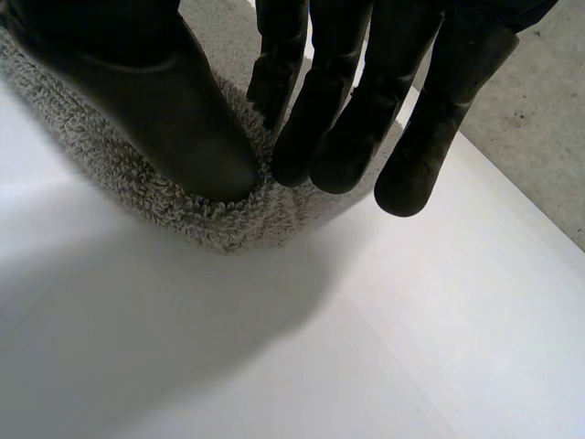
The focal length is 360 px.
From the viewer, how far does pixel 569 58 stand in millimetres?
491

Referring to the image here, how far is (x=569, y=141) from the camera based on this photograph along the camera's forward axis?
518mm

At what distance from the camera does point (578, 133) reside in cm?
51.1

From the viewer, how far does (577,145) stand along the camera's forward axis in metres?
0.513

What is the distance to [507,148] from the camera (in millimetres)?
563

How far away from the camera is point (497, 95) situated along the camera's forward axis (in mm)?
558

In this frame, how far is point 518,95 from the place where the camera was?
542mm

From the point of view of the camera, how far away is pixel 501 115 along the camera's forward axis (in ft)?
1.838

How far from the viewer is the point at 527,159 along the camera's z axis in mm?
551
